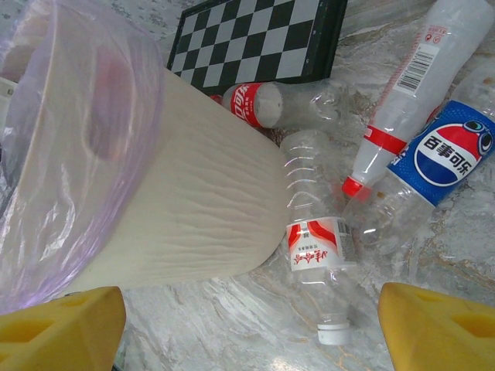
Does the red-and-white label at (320, 243) appear on the left or right relative to the tool tip? Tell me briefly.
=> That's right.
Does the blue Pepsi label at (456, 141) appear on the left or right relative to the tool tip? Tell me briefly.
=> That's right.
Does the white label at (411, 77) appear on the left or right relative to the tool tip? Tell me briefly.
=> That's right.
How far is the blue Pepsi label at (456, 141) in front of your fingers, counting only the direction they point? Tell me briefly.
=> 168 millimeters ahead.
How far does the arm still need to advance before the fingertips are even with the white label at (411, 77)? Tell me briefly.
=> Something like 226 millimeters.
